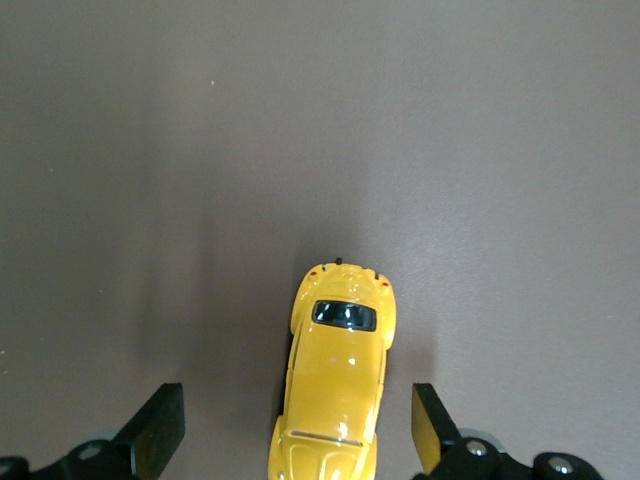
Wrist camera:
> Any idea how far point 143,286 is from point 122,284? Use centimeters. A rough figure will do.
1 cm
> Please determine how far apart point 388,462 and point 253,257 are. Use centimeters. A rough figure will do.
12 cm
> Is distance camera to point 122,284 smaller than 35 cm?
yes
> Estimate depth: point 143,286. Use centimeters. A rough figure will do.
19 cm
> Depth reading at point 388,462? Use centimeters. A rough figure will do.
18 cm
